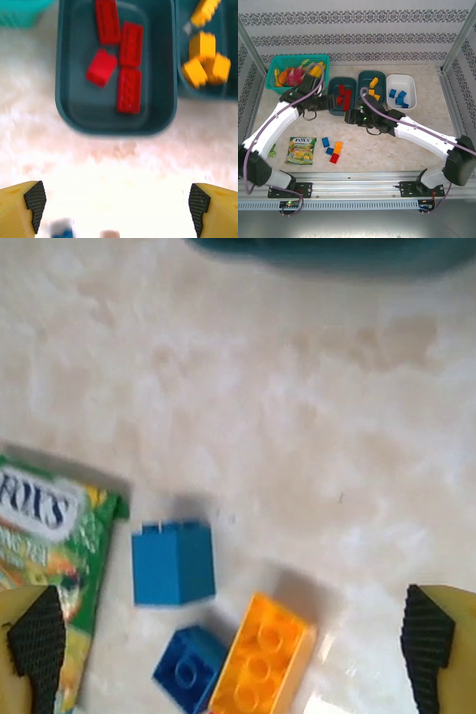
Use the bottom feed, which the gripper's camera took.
Say the depth of the green-yellow snack packet at x=38, y=536. Give it in meters. Number only.
0.354
Give the horizontal offset in the image from the fingertips to the green-yellow snack packet at x=38, y=536. Give it in meters.
0.121 to the left
